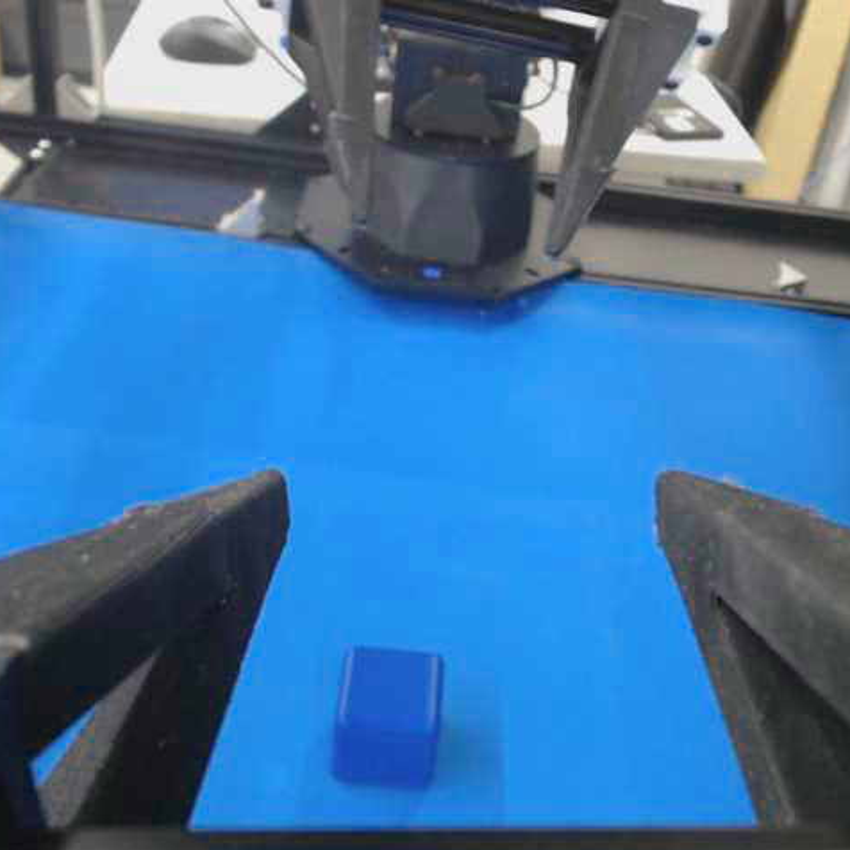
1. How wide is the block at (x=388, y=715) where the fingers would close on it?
approx. 38 millimetres
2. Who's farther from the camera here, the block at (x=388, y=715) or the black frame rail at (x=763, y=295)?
the black frame rail
